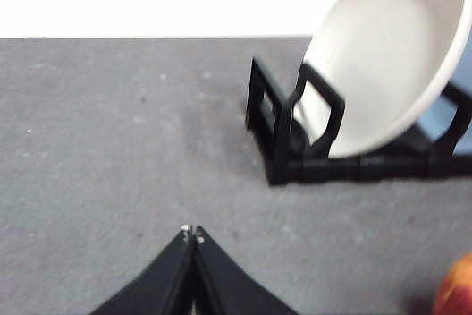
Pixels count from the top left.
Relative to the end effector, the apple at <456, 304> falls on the right.
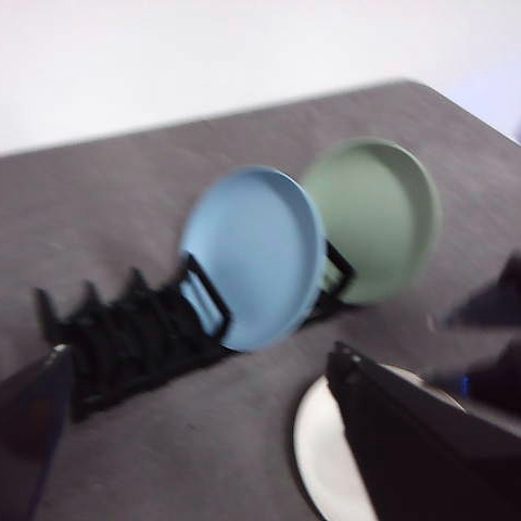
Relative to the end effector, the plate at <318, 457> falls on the right.
